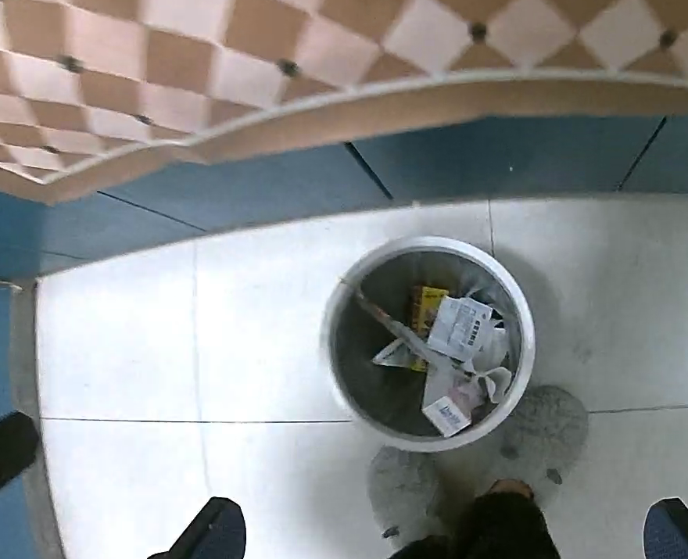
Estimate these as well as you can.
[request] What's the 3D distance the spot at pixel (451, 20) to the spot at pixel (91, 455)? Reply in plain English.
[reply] The distance is about 46.9 in.
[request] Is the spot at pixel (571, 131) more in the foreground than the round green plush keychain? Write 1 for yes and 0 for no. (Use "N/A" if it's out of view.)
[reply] N/A
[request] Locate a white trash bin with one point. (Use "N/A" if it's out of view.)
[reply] (342, 346)
